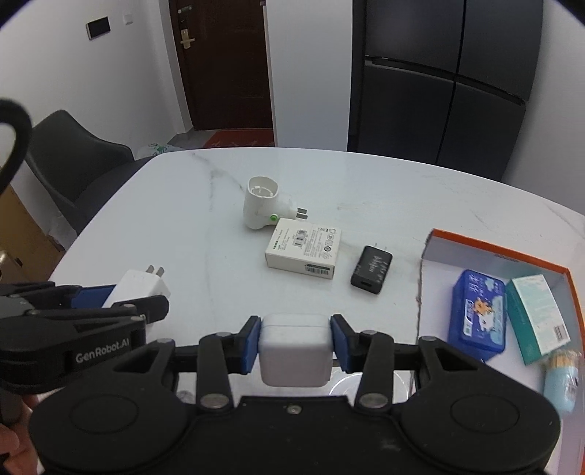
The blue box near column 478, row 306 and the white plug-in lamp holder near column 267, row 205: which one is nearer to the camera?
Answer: The blue box is closest.
